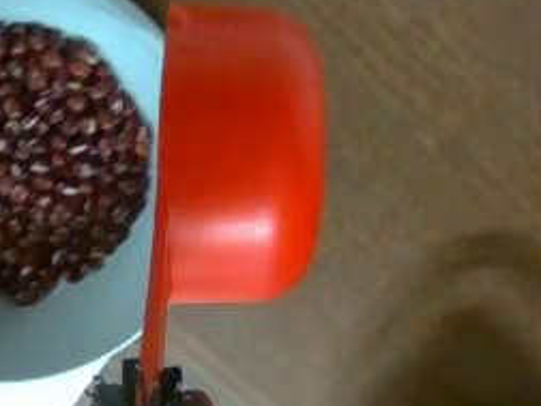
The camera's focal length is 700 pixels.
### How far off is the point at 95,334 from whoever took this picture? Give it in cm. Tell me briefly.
Roughly 21.7 centimeters from the viewpoint.

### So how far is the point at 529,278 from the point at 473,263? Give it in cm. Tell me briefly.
Roughly 3.2 centimeters.

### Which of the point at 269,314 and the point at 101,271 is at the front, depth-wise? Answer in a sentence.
That would be the point at 101,271.

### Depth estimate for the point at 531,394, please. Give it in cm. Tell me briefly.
Approximately 37.3 centimeters.

